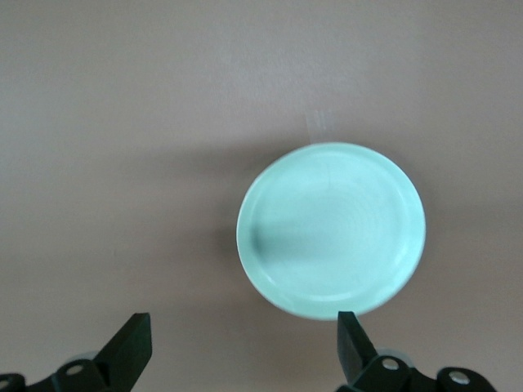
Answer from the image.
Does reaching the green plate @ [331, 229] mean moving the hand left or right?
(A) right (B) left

A

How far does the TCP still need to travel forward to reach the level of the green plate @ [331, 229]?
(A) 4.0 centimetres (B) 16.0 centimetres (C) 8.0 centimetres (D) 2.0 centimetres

B

